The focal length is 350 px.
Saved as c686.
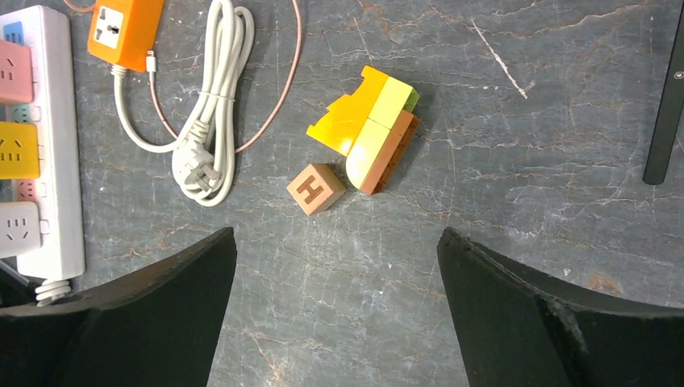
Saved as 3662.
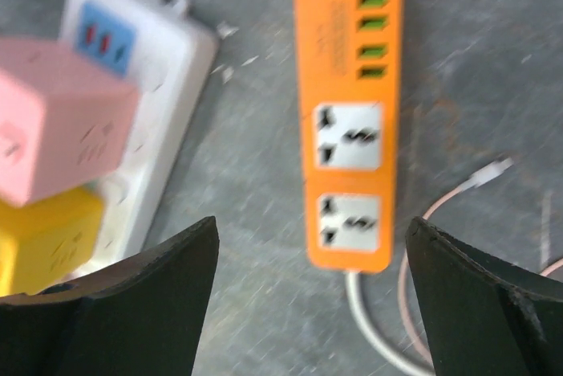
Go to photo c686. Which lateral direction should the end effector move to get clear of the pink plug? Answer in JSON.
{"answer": "right"}
